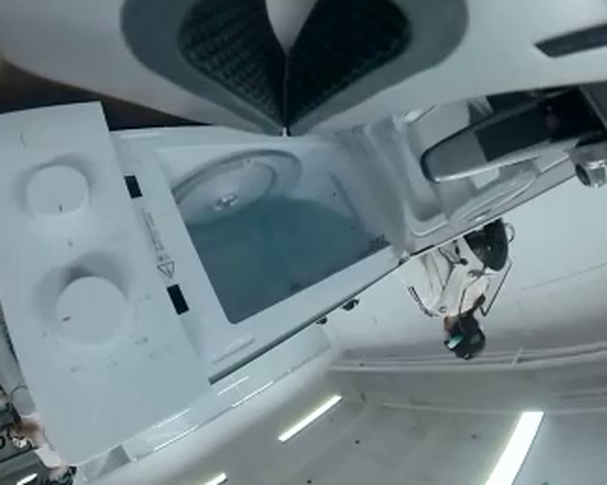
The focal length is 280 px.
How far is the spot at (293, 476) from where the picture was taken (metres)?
3.81 m
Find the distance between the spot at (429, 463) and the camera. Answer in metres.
2.97 m
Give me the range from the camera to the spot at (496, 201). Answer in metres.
0.32 m
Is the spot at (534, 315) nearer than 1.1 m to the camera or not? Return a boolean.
False
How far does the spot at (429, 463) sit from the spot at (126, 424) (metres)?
4.40 m
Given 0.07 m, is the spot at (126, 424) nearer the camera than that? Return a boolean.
False
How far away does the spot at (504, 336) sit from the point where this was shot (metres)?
3.12 m
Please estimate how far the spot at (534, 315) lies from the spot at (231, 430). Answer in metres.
5.07 m
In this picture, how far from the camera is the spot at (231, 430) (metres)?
4.38 m
